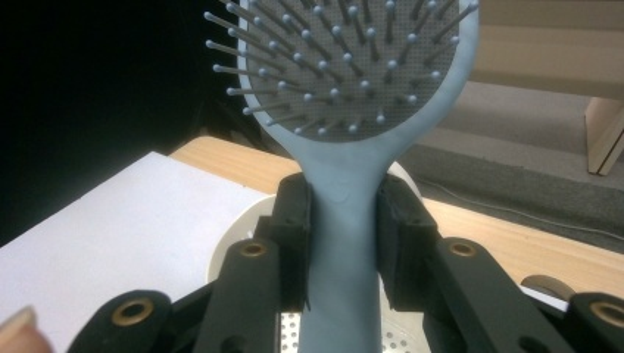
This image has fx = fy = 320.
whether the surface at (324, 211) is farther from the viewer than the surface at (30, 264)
nope
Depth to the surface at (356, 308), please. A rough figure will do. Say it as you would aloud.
nine centimetres
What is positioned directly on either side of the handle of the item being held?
The dark gripper jaws
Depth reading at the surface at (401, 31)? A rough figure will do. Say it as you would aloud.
eight centimetres
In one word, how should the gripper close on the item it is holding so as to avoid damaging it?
Gently
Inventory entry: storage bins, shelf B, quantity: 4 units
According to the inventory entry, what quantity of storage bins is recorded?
The recorded quantity of storage bins is 4 units.
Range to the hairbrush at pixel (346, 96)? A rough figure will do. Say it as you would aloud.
nine centimetres
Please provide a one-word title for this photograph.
Gripping
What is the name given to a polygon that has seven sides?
A heptagon
